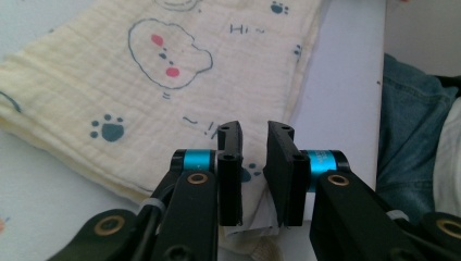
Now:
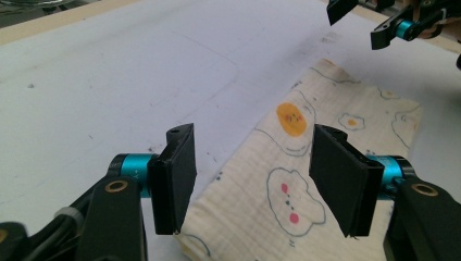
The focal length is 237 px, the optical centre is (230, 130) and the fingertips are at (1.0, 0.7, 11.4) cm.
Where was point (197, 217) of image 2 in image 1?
[4, 70]
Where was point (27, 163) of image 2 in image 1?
out of view
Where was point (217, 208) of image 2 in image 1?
[44, 60]
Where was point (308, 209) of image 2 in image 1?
[192, 61]
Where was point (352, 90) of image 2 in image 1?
out of view
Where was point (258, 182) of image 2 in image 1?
[114, 32]
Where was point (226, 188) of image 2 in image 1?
[60, 38]
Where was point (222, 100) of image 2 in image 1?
out of view
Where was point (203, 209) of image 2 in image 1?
[16, 61]
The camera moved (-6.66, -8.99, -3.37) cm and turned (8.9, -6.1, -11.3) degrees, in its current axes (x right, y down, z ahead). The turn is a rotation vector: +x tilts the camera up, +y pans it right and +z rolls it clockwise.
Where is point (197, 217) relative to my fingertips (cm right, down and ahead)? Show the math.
In image 1: (4, 70)
Lens distortion: small
Corrected for the turn = (4, 70) rotated by (-8.9, 6.1, 11.3) degrees = (65, 76)
Parallax in y = 76 - 217 = -141 px
Pixels from centre = 76 - 130 = -54 px
Depth = (focal length * move down - pixels from centre * move ahead) / parallax = (237 * (-8.99) - (-54) * (-3.37)) / (-141) = (-2130.63 - 181.98) / (-141) = -2312.61 / (-141) = 16.4 cm
Right of the camera = (x - centre x) * depth / focal length = (197 - 230) * 16.4 / 237 = -2.3 cm
Down from the camera = (y - centre y) * depth / focal length = (217 - 130) * 16.4 / 237 = 6.0 cm
Offset = (right, down, depth) - fingertips = (-2.3, 6.0, 16.4) - (1.0, 0.7, 11.4) = (-3.3, 5.3, 5.0) cm
Between the fingers? no
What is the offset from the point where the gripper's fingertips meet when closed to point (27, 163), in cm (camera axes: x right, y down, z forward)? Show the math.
In image 1: out of view, so can't triangulate
Depth ~ 19.3 cm
Right of the camera ~ -16.7 cm
Down from the camera ~ 2.7 cm
Offset = (right, down, depth) - fingertips = (-16.7, 2.7, 19.3) - (1.0, 0.7, 11.4) = (-17.7, 2.0, 7.9) cm
Between the fingers? no
